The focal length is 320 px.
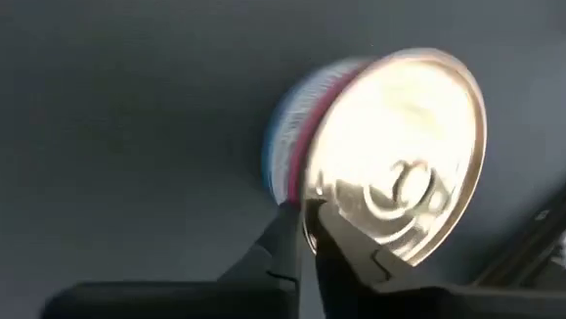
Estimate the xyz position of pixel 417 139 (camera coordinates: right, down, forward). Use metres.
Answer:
(0.053, -0.008, 0.125)

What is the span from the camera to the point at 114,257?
0.361 feet

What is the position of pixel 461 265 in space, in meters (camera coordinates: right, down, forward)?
(0.112, 0.066, 0.196)

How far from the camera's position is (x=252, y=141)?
11.8 centimetres

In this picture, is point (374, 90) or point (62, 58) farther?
point (374, 90)

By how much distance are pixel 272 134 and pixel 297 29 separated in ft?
0.127

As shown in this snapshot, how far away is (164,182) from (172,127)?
19 millimetres

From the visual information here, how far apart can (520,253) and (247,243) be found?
0.206 metres

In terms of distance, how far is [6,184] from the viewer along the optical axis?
0.300ft

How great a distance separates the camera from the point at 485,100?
162 millimetres

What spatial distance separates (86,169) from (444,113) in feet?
0.428

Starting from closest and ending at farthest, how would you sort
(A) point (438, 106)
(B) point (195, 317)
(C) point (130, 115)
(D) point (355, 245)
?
(B) point (195, 317) < (D) point (355, 245) < (C) point (130, 115) < (A) point (438, 106)

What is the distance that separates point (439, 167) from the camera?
13.3cm

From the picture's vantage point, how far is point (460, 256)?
0.634 feet

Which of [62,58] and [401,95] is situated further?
[401,95]

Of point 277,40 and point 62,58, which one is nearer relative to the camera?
point 62,58

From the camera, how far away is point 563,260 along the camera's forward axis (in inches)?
8.99

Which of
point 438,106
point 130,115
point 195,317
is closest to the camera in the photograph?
point 195,317

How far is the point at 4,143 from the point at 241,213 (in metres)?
0.077

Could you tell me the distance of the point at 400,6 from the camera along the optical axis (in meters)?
0.127

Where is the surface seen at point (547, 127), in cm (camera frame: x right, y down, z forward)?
(16.1, -1.9, 19.1)

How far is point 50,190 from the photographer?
0.096m
